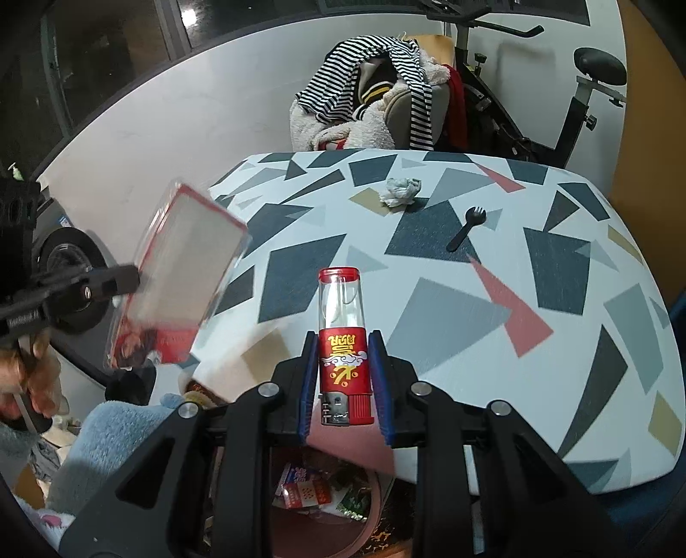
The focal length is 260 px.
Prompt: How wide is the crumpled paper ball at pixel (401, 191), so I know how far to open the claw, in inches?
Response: 1.7 in

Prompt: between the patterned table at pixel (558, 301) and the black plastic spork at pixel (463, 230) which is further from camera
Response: the black plastic spork

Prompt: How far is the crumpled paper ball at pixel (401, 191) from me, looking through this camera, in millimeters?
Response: 359 mm

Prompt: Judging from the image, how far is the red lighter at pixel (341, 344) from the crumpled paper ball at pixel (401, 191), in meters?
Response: 0.296 m

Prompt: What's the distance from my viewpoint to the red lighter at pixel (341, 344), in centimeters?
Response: 11.8 cm

